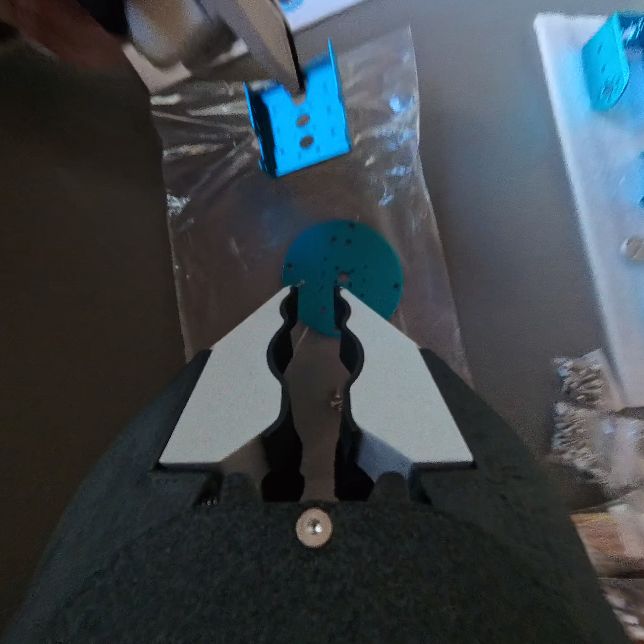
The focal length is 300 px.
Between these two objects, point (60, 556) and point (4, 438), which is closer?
point (60, 556)

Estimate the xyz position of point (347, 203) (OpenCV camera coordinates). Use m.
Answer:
(0.017, -0.082, 0.206)

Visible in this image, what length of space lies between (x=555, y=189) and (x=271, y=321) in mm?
250

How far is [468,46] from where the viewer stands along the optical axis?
0.24m

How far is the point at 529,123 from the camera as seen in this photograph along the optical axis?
23.4 cm

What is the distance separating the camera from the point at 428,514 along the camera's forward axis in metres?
0.05

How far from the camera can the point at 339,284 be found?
196 mm

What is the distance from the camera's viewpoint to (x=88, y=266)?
180mm

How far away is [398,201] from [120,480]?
213 millimetres

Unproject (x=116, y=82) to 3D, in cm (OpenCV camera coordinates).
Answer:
(-13.7, -16.0, 19.8)

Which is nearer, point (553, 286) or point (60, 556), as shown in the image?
point (60, 556)

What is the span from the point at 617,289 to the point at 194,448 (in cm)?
29.1

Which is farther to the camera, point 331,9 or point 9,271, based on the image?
point 331,9

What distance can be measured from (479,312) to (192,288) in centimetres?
19.1

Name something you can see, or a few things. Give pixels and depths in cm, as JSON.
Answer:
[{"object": "bracket", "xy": [302, 128], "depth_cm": 14.5}, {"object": "disc", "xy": [343, 270], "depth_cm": 19.7}]

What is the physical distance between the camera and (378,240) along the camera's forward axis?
204 millimetres

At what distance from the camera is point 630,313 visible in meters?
0.22

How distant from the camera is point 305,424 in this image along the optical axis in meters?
0.18
